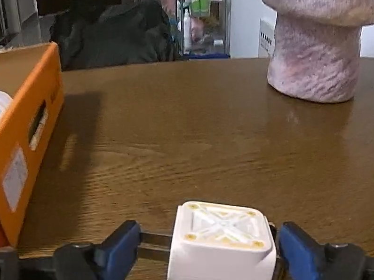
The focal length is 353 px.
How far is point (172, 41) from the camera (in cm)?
134.5
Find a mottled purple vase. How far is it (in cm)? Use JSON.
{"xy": [321, 2], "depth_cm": 30.6}
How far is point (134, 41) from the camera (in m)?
1.356
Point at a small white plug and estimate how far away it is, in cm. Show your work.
Position in the image: (220, 253)
Edge pixels: (170, 250), (276, 264)
Apparent size = sqrt((276 - 170)^2 + (264 - 250)^2) = 107 px
Actual size: about 4.1 cm
Distance = focal length * actual size / apparent size = 353 * 4.1 / 107 = 13.5 cm
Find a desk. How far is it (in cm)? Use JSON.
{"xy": [213, 134], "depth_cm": 32.5}
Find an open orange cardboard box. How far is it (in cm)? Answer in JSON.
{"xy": [24, 129], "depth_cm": 23.3}
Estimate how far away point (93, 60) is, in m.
1.340
